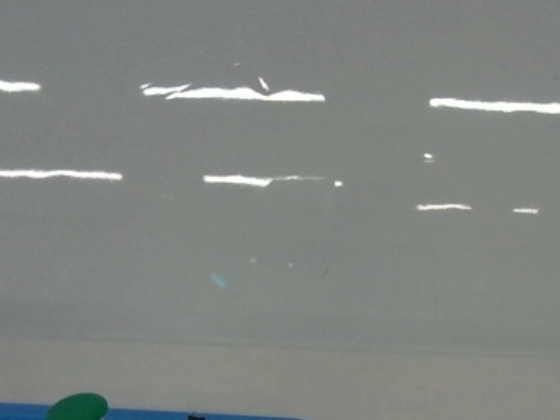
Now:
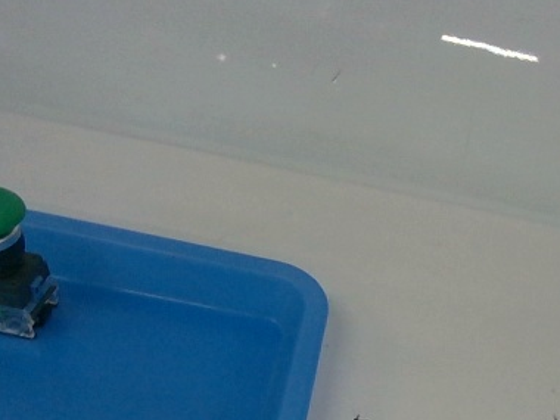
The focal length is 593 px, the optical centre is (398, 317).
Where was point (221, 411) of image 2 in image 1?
out of view
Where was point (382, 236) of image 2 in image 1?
[375, 387]
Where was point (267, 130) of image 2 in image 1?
[278, 320]
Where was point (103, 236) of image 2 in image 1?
[159, 419]
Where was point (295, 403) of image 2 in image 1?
out of view
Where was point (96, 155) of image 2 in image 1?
[150, 361]
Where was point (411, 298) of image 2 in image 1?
out of view
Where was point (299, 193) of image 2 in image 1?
[307, 364]
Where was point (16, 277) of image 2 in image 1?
out of view
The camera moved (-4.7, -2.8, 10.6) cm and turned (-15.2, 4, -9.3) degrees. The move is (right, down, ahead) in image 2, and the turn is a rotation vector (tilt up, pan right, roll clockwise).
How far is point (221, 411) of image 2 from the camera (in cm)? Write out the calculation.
Match in image 1: out of view, so can't triangulate
Estimated depth ~ 31.3 cm
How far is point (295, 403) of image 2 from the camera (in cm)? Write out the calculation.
Match in image 1: out of view, so can't triangulate
Estimated depth ~ 29.5 cm
